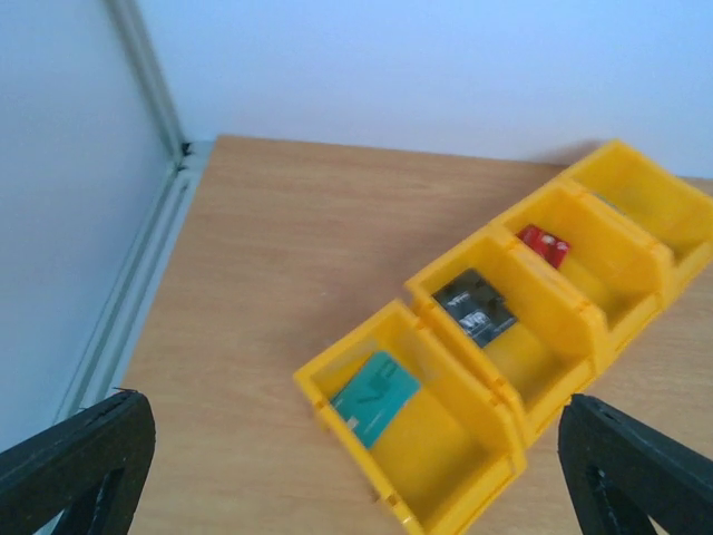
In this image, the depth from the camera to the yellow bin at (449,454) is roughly forty centimetres.
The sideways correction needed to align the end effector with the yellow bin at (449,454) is eight centimetres to the right.
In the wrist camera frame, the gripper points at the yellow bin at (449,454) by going down.
